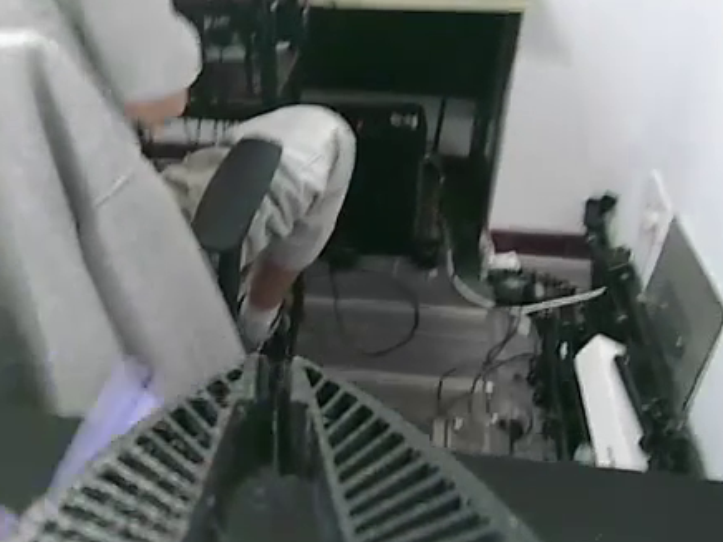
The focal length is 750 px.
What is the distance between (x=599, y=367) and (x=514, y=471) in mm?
752

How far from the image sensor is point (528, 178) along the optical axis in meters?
1.761

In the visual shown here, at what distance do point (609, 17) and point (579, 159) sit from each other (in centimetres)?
32.1

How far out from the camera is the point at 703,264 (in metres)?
1.178

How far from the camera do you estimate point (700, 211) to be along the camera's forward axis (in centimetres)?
120.9

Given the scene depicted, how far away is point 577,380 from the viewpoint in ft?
4.174

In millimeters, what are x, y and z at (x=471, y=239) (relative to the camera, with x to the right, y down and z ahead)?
(251, -72, 1732)

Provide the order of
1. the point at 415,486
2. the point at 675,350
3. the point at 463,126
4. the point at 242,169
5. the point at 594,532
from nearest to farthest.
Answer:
the point at 415,486 → the point at 594,532 → the point at 242,169 → the point at 675,350 → the point at 463,126

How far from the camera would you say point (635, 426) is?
3.580ft

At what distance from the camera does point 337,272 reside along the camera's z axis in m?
1.648

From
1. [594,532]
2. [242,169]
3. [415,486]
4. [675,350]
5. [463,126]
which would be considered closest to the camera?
[415,486]

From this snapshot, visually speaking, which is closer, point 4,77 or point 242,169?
point 4,77

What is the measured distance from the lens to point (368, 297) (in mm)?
1593

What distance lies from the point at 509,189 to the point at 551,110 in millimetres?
215

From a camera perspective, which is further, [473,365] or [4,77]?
[473,365]

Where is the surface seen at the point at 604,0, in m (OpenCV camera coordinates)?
(0.480, -0.537, 1.510)

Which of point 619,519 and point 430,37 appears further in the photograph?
point 430,37

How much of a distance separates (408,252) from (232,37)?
27.66 inches

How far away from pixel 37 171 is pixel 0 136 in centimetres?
3.6

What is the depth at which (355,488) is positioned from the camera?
99mm

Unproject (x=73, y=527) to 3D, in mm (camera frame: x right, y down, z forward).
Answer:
(-34, 30, 88)

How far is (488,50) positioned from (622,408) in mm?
847

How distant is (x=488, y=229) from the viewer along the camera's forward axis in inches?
69.72
